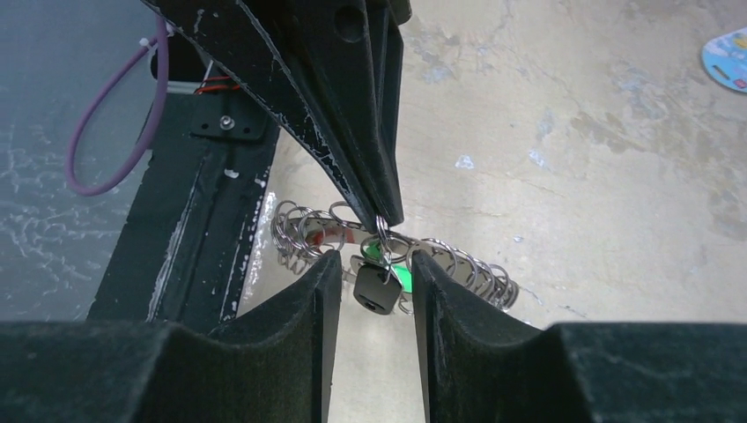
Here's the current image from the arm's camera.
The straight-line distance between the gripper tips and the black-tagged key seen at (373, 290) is 41 mm.
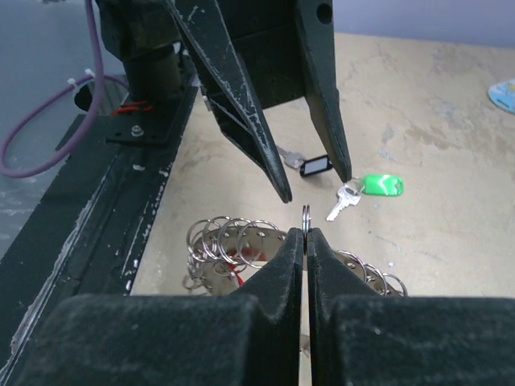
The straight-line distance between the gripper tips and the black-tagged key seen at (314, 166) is 246 mm.
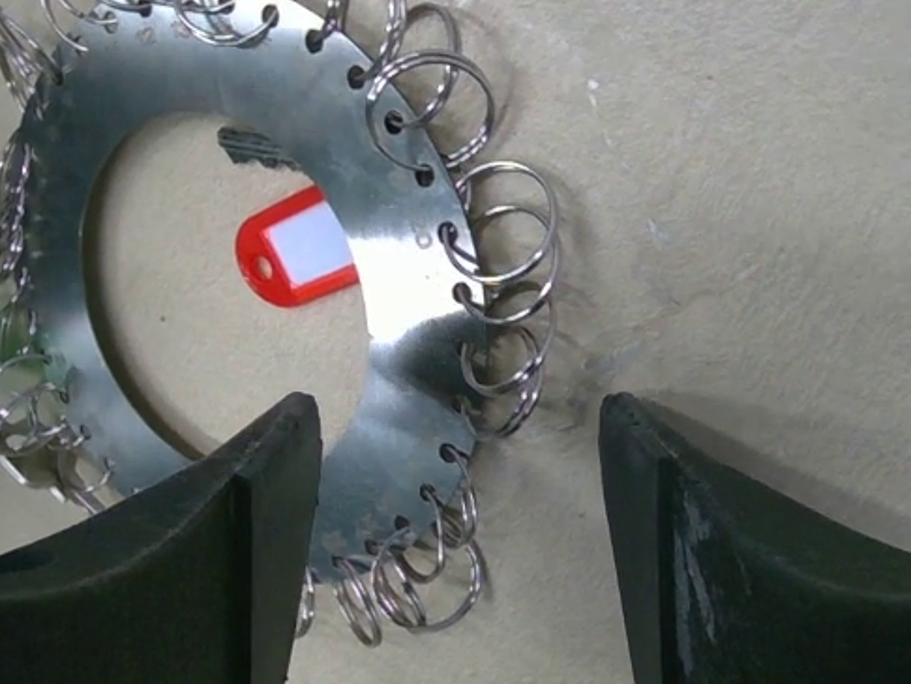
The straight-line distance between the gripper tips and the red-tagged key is 52 mm.
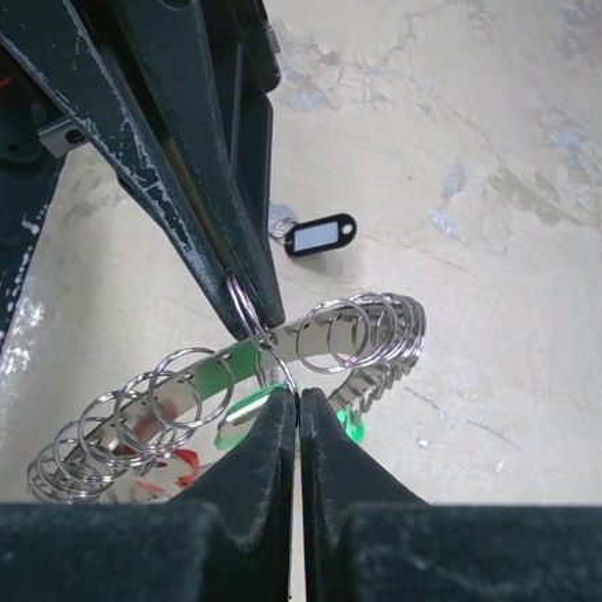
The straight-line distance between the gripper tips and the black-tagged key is 223 mm.
